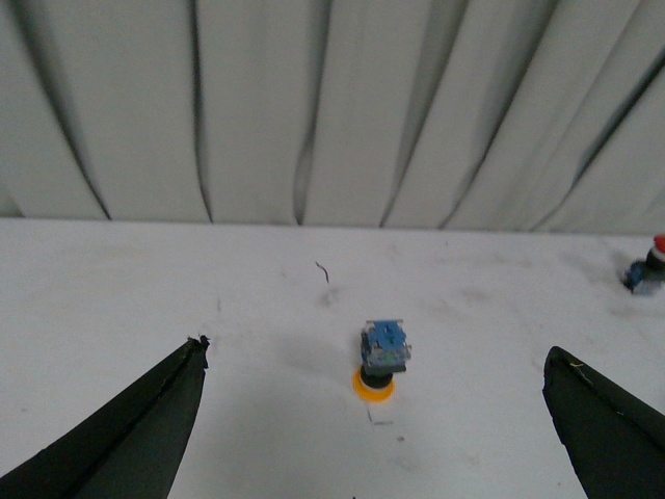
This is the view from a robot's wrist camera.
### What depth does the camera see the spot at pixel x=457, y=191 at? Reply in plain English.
The depth of the spot at pixel x=457, y=191 is 20.5 inches.

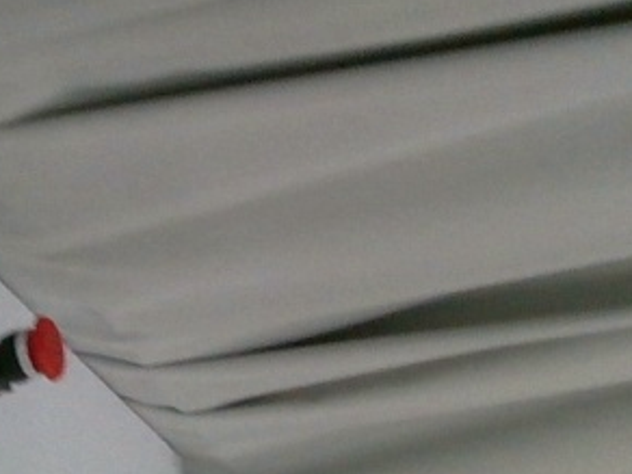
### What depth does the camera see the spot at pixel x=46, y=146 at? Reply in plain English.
The depth of the spot at pixel x=46, y=146 is 18.2 inches.

